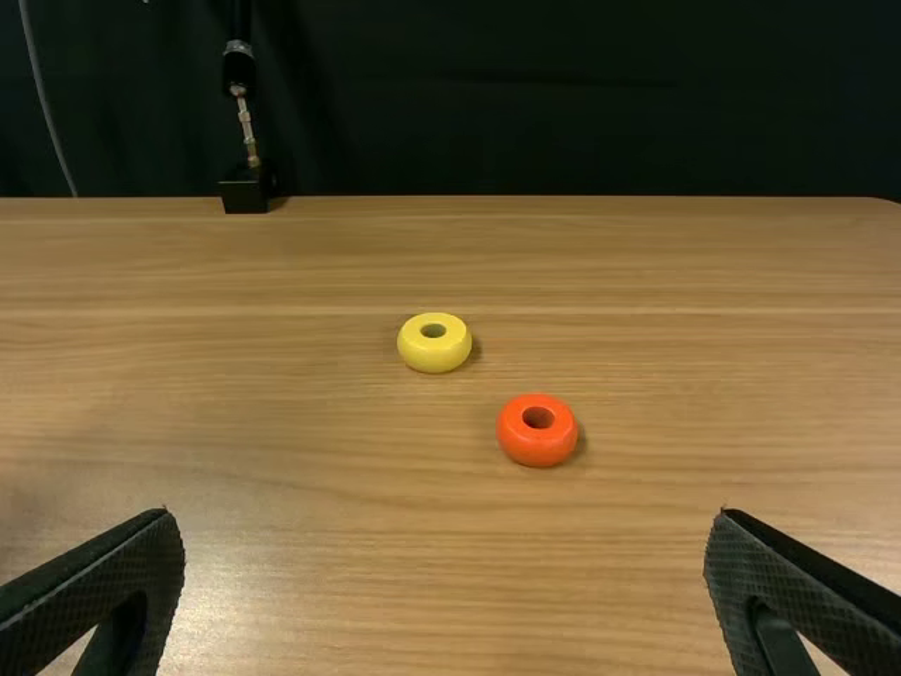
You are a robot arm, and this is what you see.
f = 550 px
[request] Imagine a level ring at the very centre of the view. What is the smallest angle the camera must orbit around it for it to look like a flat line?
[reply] 36 deg
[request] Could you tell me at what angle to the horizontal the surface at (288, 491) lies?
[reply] 0 deg
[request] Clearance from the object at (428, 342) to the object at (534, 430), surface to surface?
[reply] 6 cm
